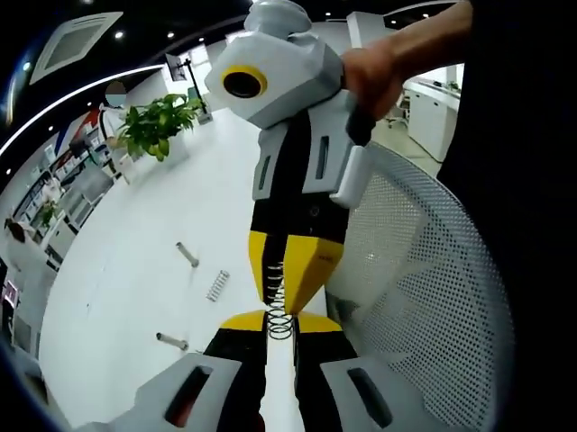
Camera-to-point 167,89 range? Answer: approx. 363.5cm
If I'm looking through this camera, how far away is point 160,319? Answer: approx. 24.5cm
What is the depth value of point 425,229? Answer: approx. 14.6cm
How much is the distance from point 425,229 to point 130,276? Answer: approx. 52.8cm
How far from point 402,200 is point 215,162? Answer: approx. 59.1cm
